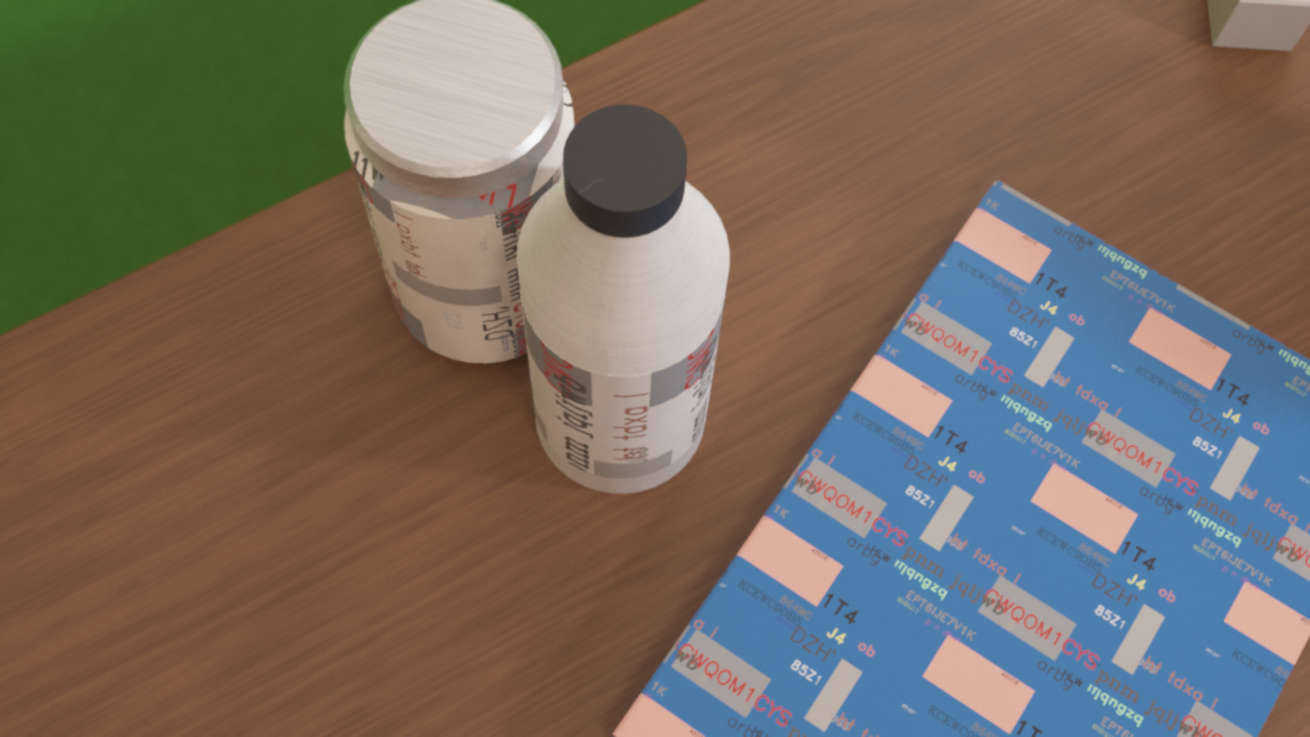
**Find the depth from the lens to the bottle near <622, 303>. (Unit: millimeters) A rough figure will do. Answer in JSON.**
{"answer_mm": 391}

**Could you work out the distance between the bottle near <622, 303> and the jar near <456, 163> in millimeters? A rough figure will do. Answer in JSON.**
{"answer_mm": 62}

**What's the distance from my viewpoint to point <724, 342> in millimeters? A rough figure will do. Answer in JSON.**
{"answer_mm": 529}

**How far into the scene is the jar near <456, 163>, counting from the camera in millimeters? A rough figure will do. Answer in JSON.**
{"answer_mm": 410}

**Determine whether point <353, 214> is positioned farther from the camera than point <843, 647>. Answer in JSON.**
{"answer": true}

